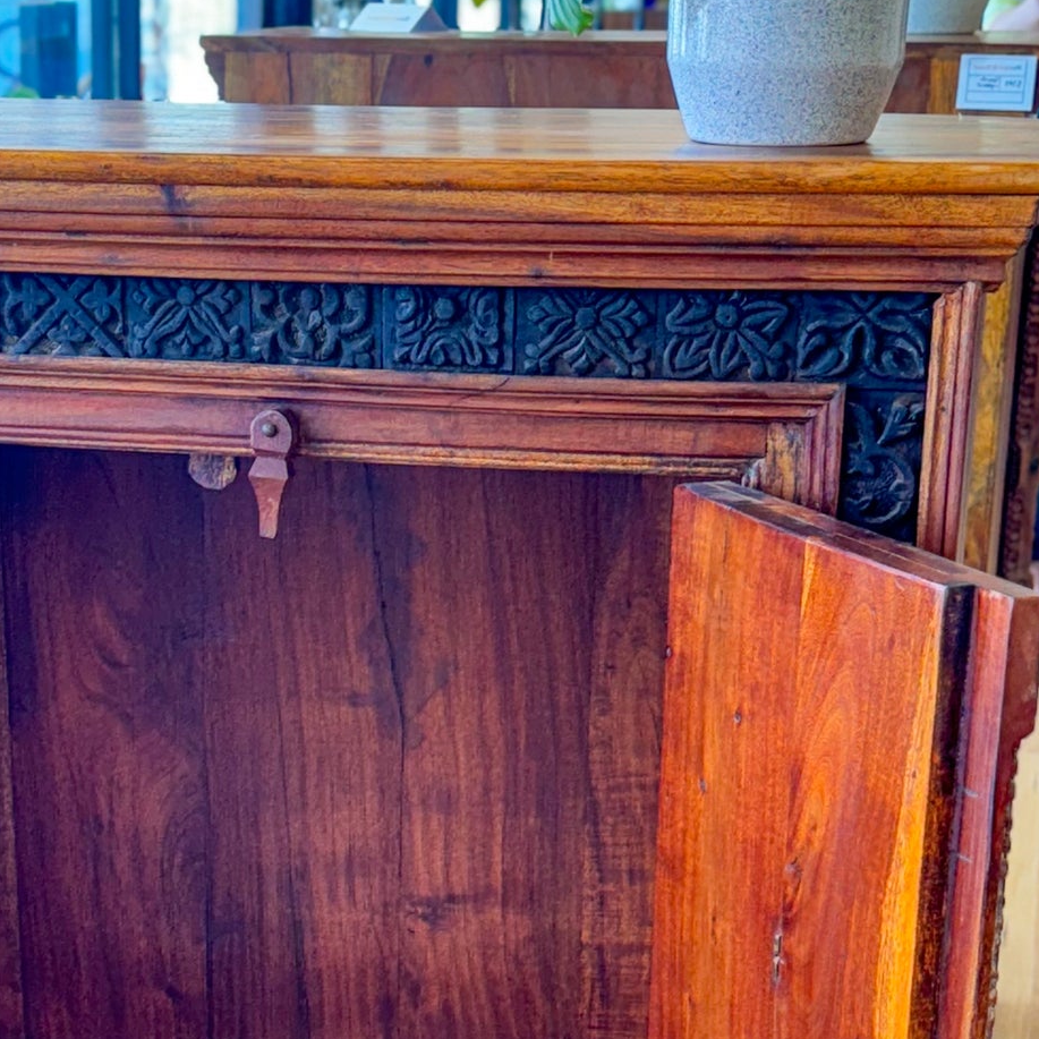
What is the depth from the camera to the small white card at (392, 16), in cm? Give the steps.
Edges: (348, 25), (447, 25)
Physical span parallel to the image plane ≈ 16.6 cm
Span in the image = 447 - 348 = 99 px
Focal length ≈ 2120 px
Depth = focal length · physical span / span in the image = 2120 · 16.6 / 99 = 355.5 cm
